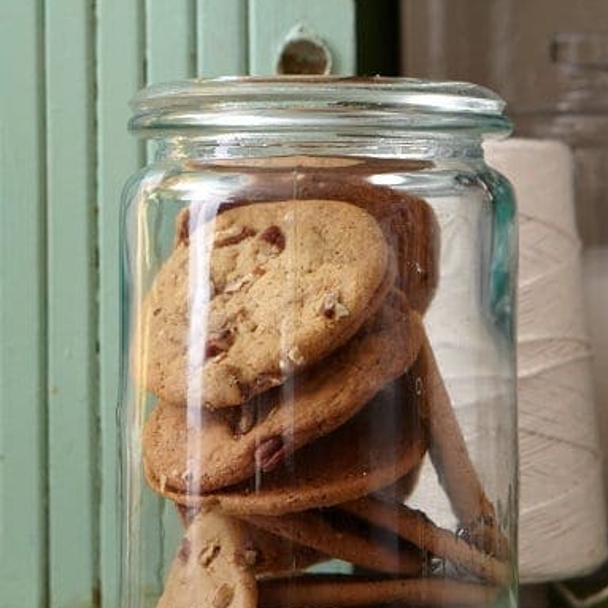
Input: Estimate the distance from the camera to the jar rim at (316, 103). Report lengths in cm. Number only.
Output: 89.0
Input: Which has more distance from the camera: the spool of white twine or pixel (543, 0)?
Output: pixel (543, 0)
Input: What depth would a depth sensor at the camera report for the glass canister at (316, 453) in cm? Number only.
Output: 87.6
